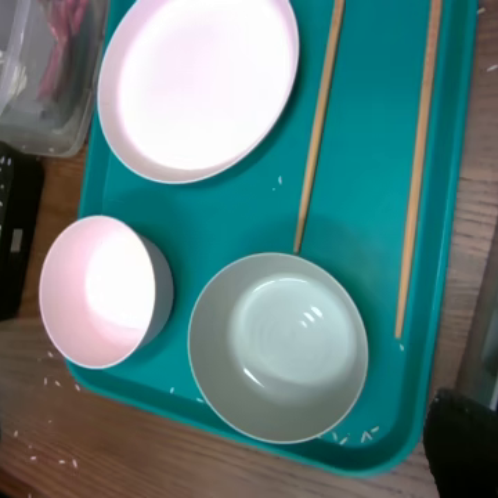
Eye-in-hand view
The gap between the jaw tips and the bowl at [275, 327] is about 24.2cm.
The gap between the jaw tips and the teal serving tray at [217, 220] is about 27.5cm.
The gap between the jaw tips and the small plate at [202, 54] is about 34.5cm.
